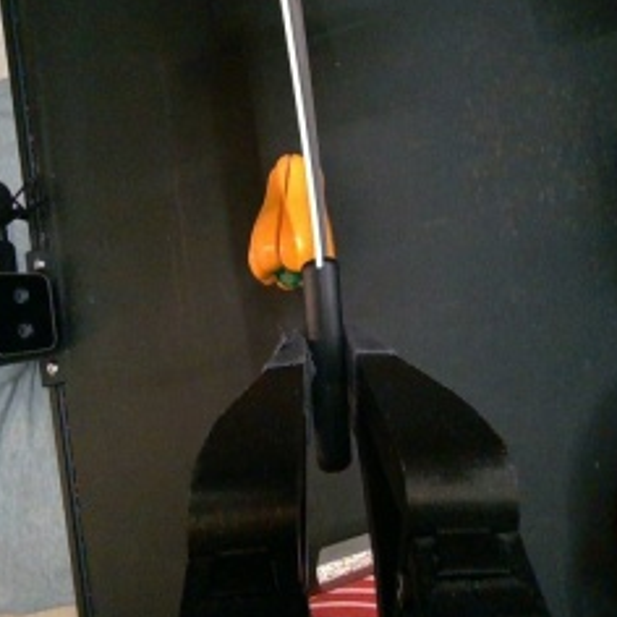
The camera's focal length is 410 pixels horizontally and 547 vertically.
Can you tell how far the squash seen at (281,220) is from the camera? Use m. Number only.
0.237
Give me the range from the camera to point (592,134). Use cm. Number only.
25.9
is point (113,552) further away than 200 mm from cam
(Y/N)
Y
